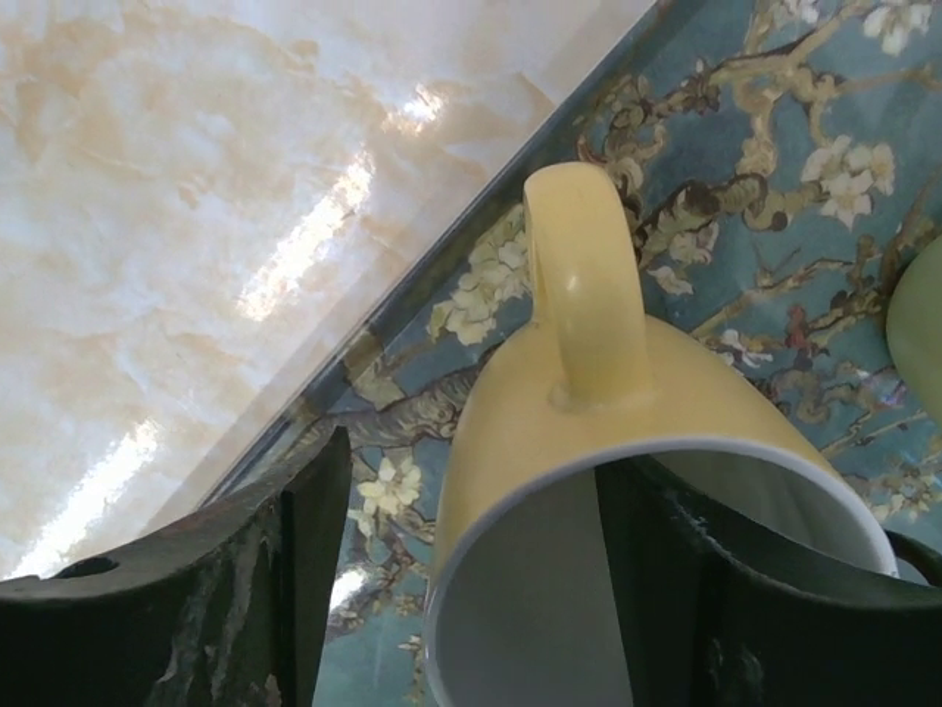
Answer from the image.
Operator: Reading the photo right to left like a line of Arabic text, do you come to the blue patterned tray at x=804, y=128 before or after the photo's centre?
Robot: before
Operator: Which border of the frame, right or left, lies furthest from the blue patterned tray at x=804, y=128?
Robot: left
